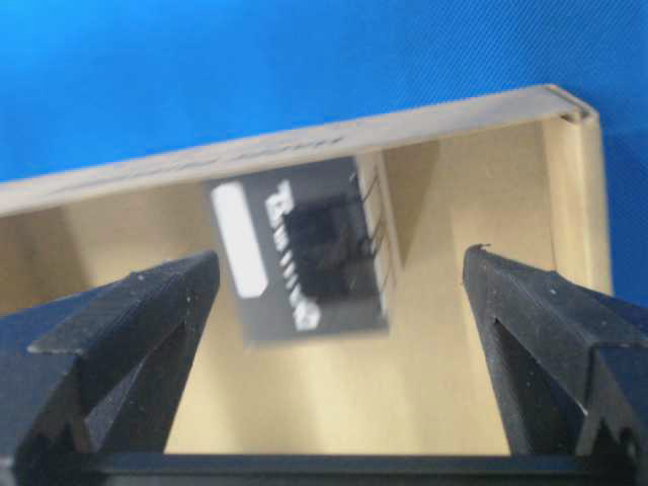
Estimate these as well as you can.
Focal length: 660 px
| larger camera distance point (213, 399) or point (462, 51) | point (213, 399) |
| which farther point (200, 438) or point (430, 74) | point (200, 438) |
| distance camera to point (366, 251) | 196 millimeters |
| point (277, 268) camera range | 203 millimeters |
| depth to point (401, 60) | 218 millimeters |
